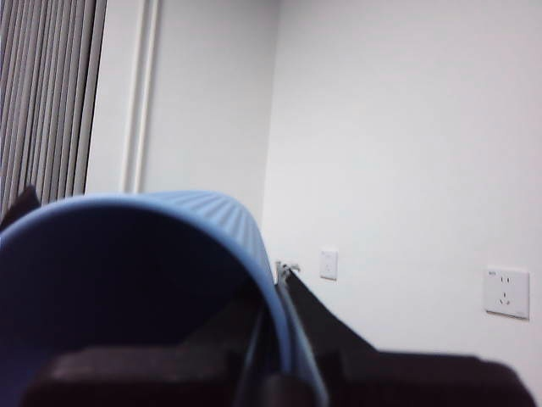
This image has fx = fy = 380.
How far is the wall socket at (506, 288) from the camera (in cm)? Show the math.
Actual size ≈ 9.5 cm
Edges: (506, 268), (506, 315)
Size in the image = 315 - 268 = 47 px
Distance = focal length × actual size / size in the image = 380 × 9.5 / 47 = 76.8 cm
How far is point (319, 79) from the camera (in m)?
1.295
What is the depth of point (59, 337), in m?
0.123
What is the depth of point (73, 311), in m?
0.130
